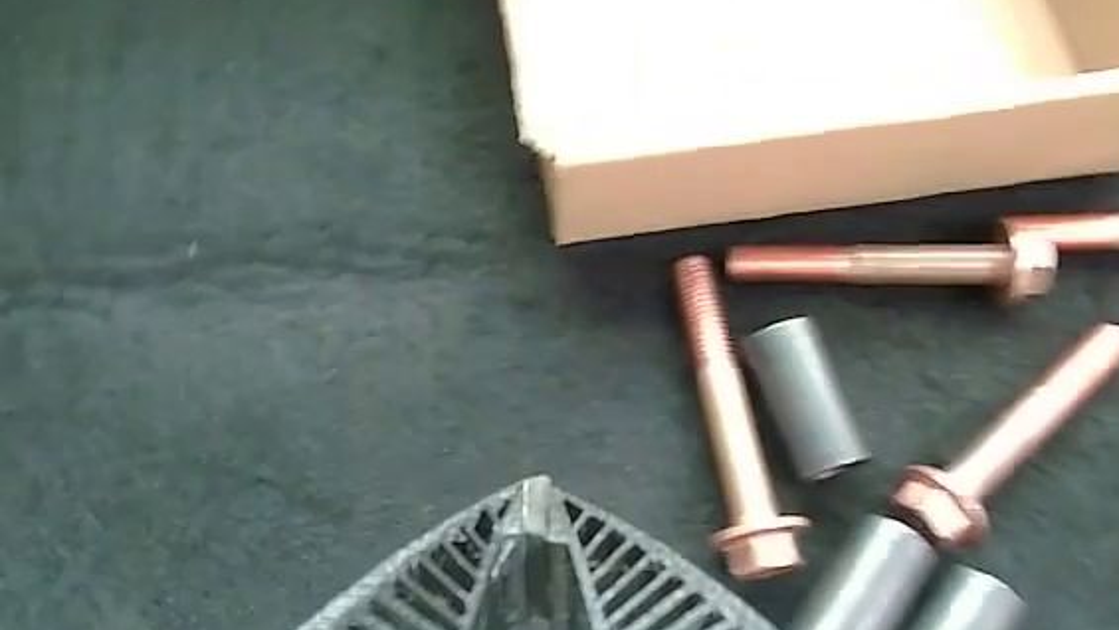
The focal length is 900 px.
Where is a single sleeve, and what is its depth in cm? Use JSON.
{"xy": [803, 399], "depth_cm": 20.2}
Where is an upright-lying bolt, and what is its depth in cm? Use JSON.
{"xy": [723, 417], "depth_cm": 20.0}
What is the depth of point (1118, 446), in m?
0.21
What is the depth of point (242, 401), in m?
0.20
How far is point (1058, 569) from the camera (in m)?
0.20
